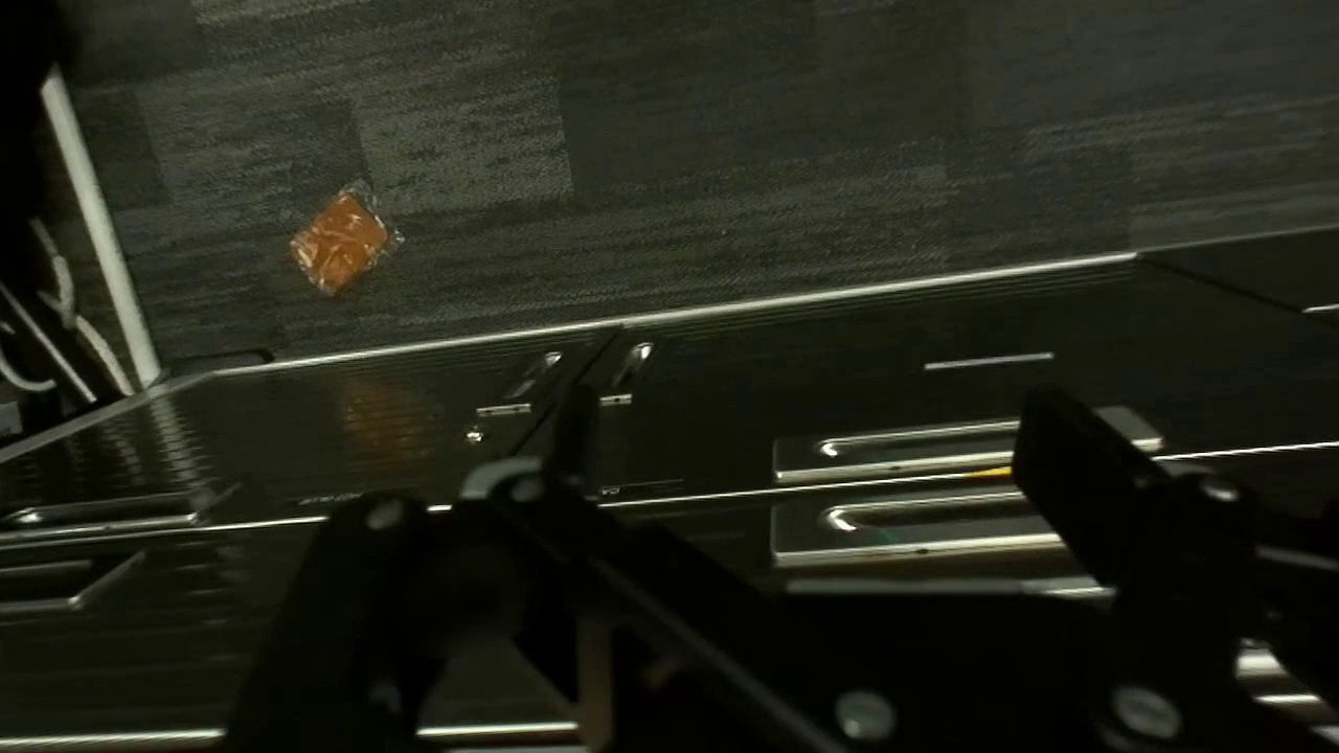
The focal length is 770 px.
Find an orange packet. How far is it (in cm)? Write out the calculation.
Position in the image: (339, 242)
Edge pixels: (321, 210), (367, 270)
Apparent size = √((367 − 321)² + (270 − 210)²) = 76 px
Physical size ≈ 10.3 cm
Depth = focal length × physical size ÷ apparent size = 770 × 10.3 ÷ 76 = 104.4 cm
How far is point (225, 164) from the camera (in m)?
1.071
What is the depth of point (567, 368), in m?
0.793
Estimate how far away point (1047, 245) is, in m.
0.947
